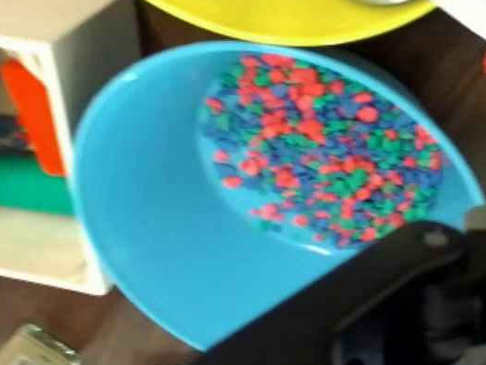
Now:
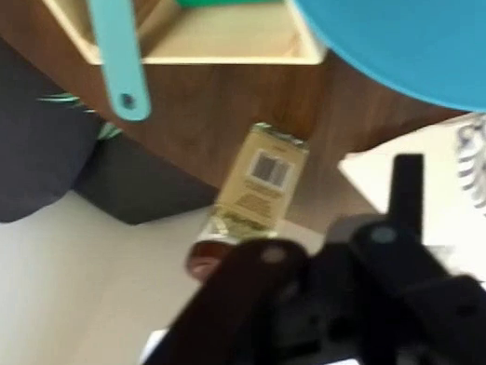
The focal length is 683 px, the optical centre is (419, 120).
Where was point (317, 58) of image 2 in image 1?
[100, 289]
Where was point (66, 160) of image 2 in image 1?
out of view
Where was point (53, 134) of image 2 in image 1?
out of view
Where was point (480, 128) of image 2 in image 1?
out of view
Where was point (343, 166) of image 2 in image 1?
out of view
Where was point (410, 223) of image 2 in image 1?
on the gripper
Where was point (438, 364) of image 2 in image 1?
on the gripper
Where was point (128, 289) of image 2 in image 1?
out of view
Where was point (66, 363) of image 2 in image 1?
out of view
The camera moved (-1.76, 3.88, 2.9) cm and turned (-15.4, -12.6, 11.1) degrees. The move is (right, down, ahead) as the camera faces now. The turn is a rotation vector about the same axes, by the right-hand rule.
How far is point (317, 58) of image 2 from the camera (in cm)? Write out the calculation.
Same point in image 1: (100, 289)
Lens distortion: small
Without the rotation = (100, 289) rotated by (15.4, 12.6, -11.1) degrees = (293, 136)
Parallax in y = 136 - 58 = 78 px
Pixels from centre = 136 - 120 = 16 px
Depth = (focal length × move down - pixels from centre × move ahead) / parallax = (683 × 3.88 - 16 × 2.9) / 78 = (2650.04 - 46.4) / 78 = 2603.64 / 78 = 33.4 cm
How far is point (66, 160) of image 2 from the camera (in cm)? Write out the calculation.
Same point in image 1: out of view, so can't triangulate
Estimated depth ≈ 172.6 cm
